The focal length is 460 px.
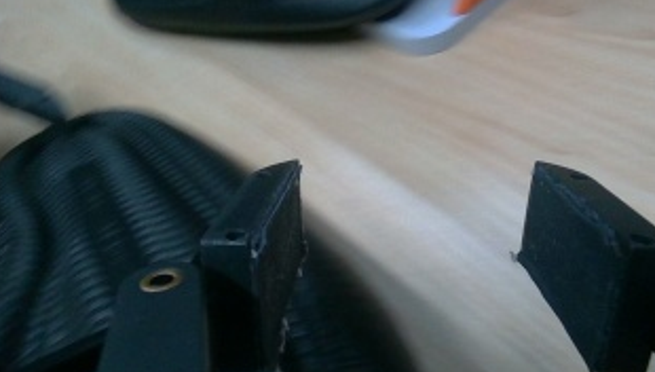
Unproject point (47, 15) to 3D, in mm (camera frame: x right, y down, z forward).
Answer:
(-242, -148, 418)

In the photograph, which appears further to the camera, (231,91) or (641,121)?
(231,91)

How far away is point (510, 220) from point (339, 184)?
0.080 m

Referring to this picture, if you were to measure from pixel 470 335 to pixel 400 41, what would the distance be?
0.167m

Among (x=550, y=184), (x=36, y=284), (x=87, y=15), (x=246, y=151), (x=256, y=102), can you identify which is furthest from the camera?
(x=87, y=15)

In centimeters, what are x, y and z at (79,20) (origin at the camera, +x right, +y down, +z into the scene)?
(-20.5, -13.8, 39.7)

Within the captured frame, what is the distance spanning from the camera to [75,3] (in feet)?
1.377

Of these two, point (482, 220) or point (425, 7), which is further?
point (425, 7)

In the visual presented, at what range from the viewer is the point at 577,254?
78mm

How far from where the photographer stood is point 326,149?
0.235 meters

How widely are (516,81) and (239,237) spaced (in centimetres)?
19.8

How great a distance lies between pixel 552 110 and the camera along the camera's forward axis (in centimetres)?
20.9

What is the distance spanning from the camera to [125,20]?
378 mm

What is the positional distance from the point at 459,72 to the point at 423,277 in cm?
11.9

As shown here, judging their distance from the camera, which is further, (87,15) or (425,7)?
(87,15)

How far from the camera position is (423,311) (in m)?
0.172

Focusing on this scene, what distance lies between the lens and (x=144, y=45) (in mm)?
346

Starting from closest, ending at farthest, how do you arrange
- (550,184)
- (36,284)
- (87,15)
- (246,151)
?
(550,184)
(36,284)
(246,151)
(87,15)

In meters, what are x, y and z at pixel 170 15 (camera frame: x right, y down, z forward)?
(-0.107, -0.117, 0.323)

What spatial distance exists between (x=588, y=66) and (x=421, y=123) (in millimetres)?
90

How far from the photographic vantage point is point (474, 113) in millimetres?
222

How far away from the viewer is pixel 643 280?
0.214 ft

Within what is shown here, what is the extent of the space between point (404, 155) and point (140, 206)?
0.117 meters
